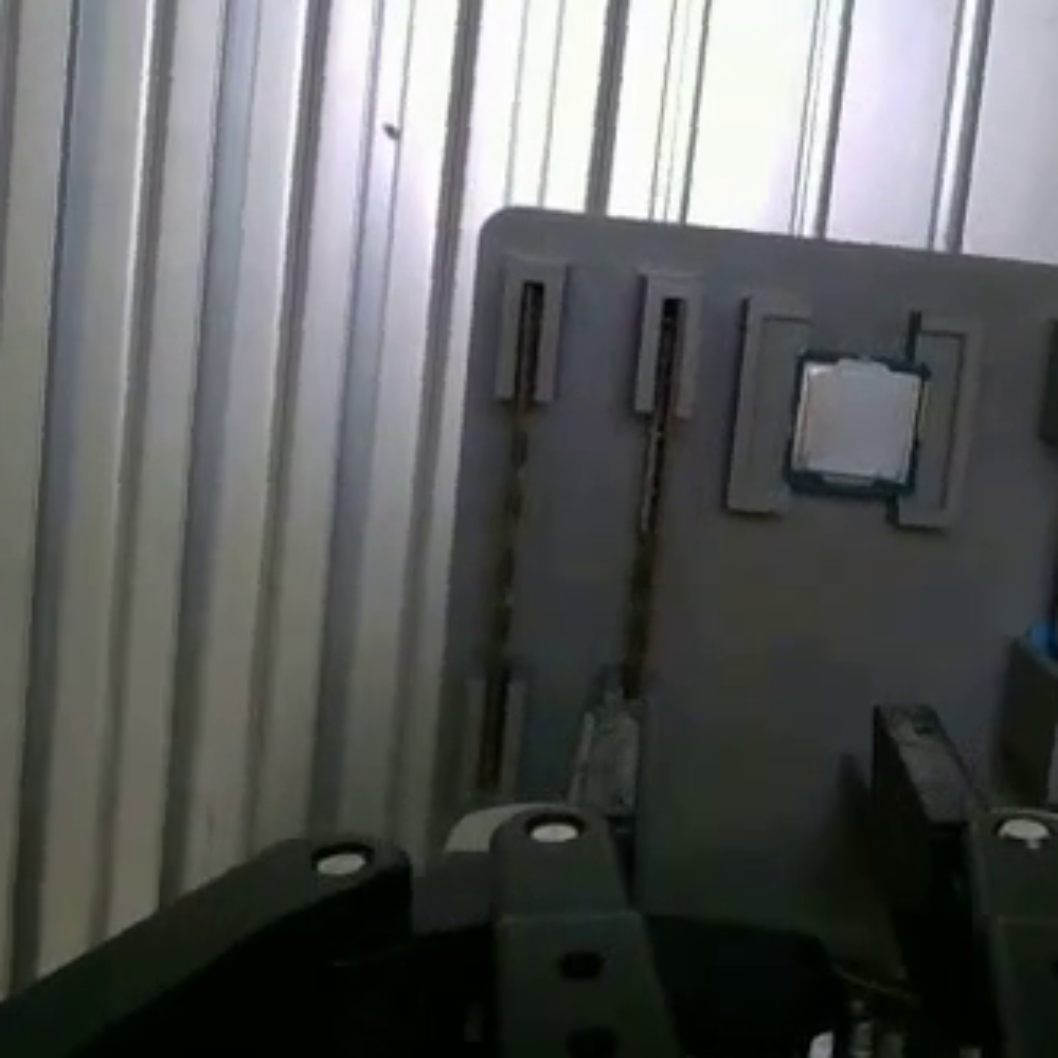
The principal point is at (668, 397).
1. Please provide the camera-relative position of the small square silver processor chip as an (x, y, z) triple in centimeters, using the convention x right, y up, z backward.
(5.1, -0.2, -33.6)
